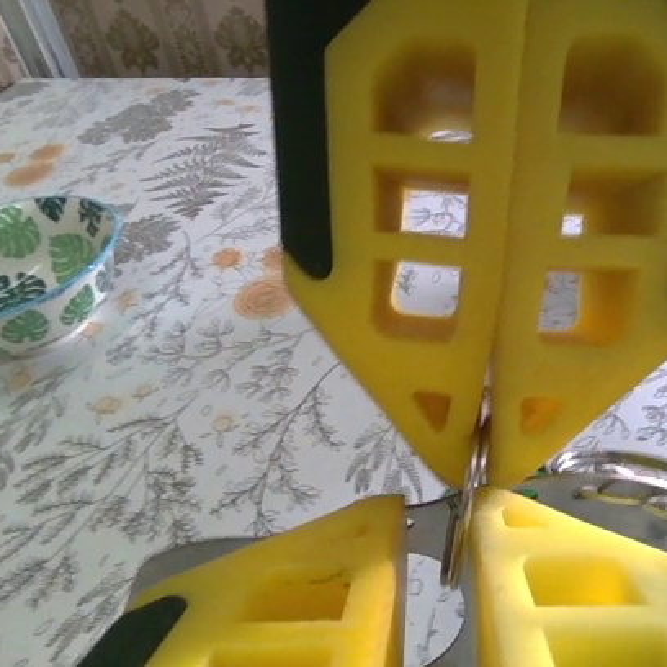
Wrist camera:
How much space is there between your fingertips and the leaf-patterned bowl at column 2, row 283? Reply in plain English.
Answer:
399 mm in a straight line.
